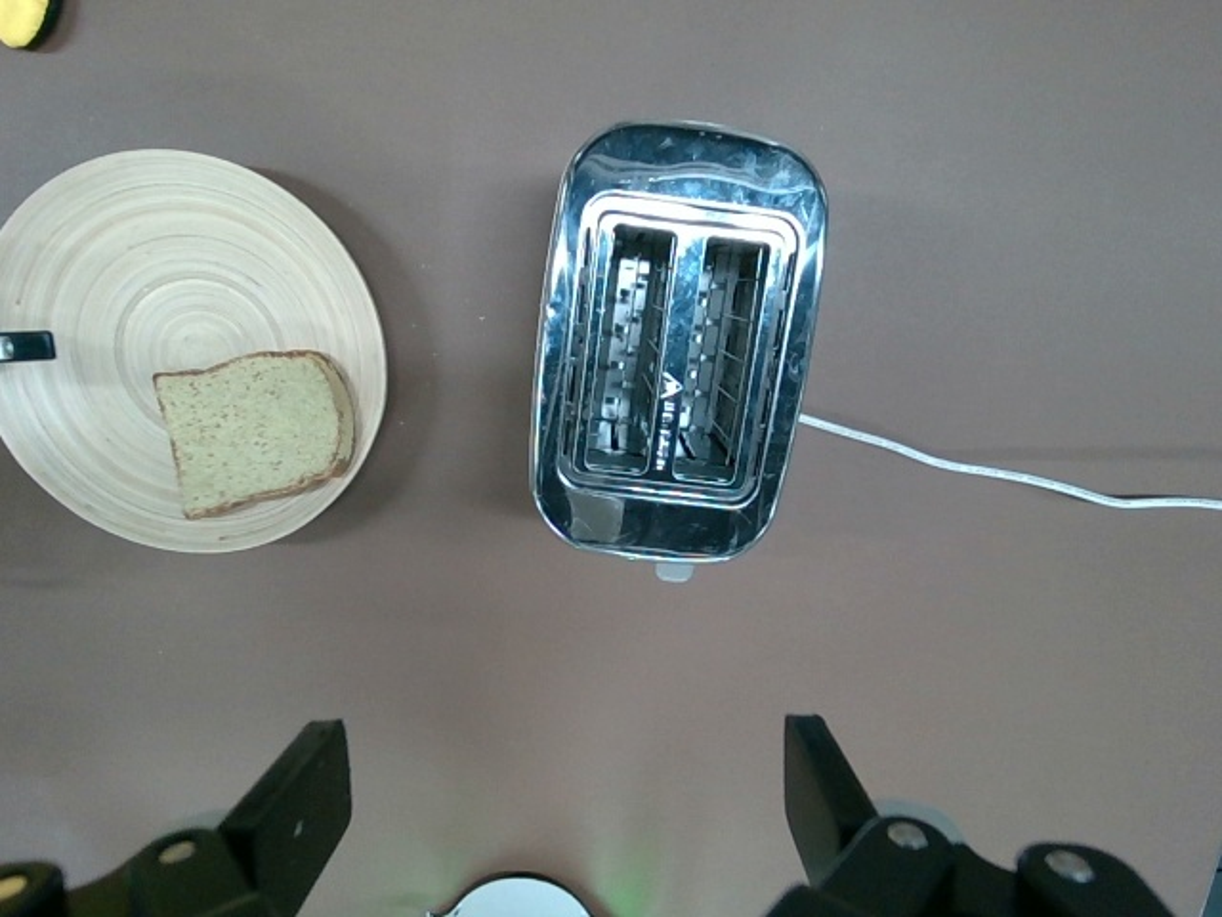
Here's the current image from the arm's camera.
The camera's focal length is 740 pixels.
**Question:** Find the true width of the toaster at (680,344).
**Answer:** 15.6 centimeters

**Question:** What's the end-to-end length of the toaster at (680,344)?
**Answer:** 24.7 centimeters

